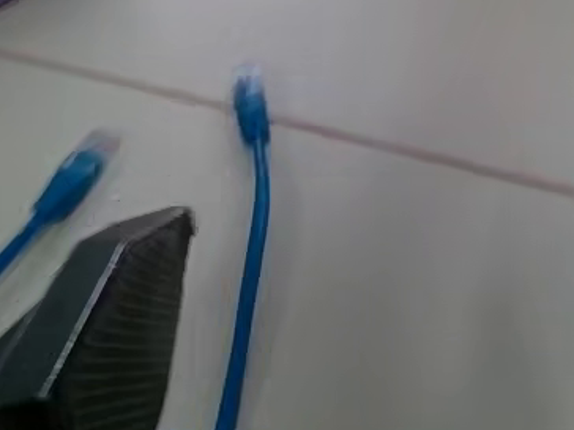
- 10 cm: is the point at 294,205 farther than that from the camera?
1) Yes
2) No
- 1
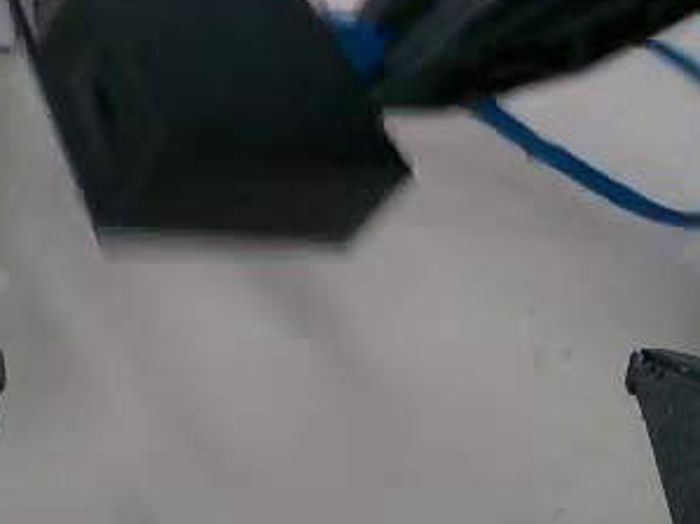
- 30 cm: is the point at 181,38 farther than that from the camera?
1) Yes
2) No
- 2
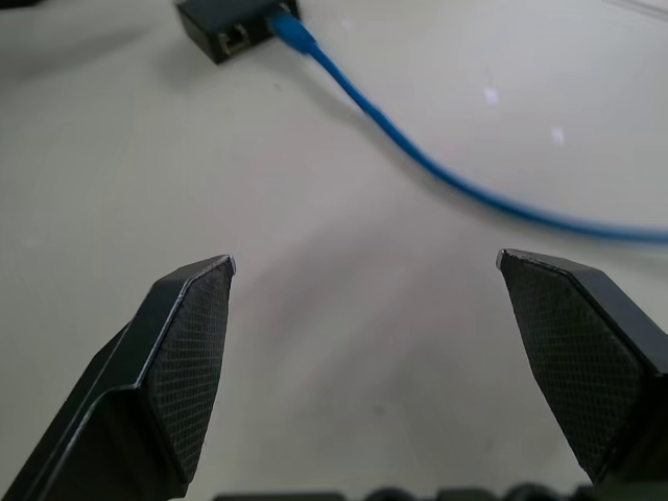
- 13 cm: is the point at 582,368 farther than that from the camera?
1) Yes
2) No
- 2
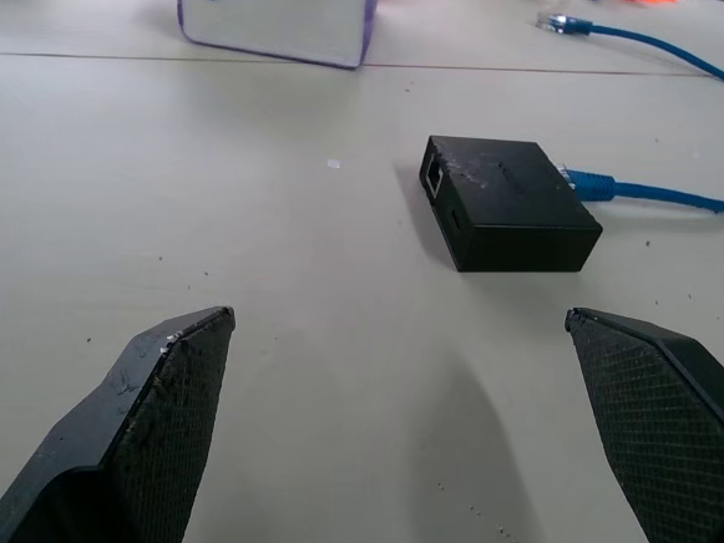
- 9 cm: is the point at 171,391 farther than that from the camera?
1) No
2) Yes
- 1
